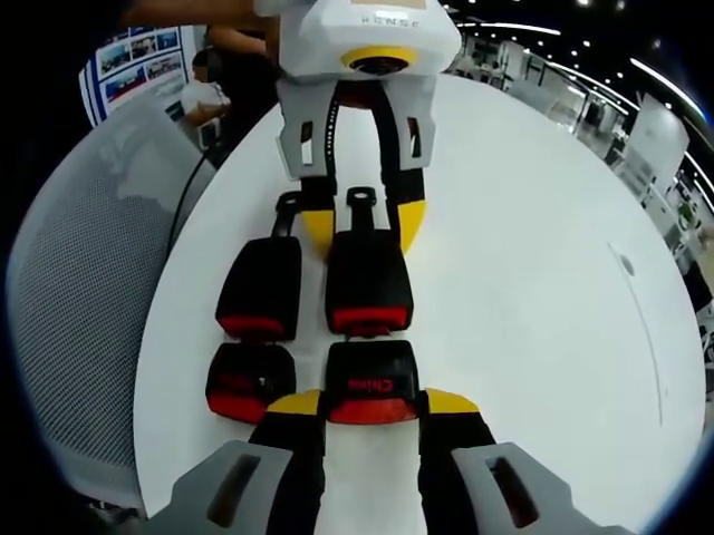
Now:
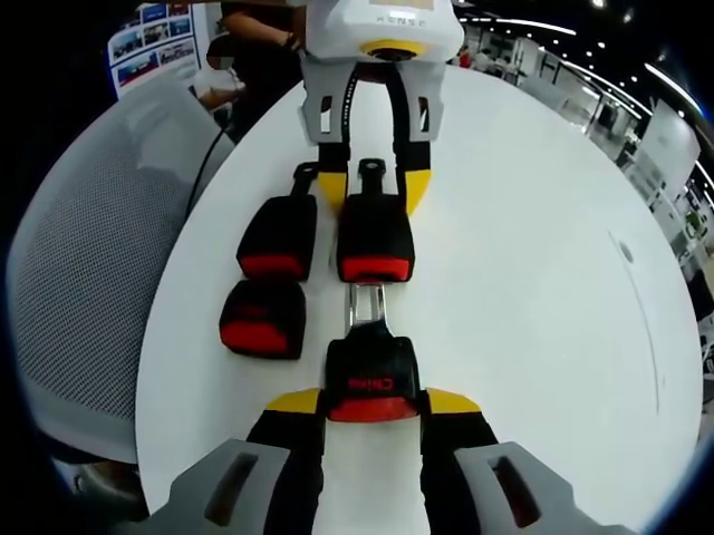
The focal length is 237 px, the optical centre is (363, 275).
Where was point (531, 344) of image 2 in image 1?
[535, 387]
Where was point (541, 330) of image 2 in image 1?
[546, 370]
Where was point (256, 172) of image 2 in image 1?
[237, 203]
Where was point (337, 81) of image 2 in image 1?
[317, 105]
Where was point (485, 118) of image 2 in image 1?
[479, 129]
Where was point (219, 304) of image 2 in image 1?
[204, 360]
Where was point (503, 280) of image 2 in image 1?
[507, 320]
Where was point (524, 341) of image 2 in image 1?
[529, 385]
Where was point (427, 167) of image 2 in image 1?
[421, 198]
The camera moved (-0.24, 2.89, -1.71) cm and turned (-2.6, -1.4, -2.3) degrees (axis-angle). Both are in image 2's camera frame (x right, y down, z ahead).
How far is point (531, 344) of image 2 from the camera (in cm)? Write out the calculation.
Same point in image 1: (535, 387)
Lens distortion: too large to triangulate
Depth ≈ 14.5 cm
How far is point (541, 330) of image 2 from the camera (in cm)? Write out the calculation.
Same point in image 1: (546, 370)
Lens distortion: too large to triangulate
Depth ≈ 15.1 cm
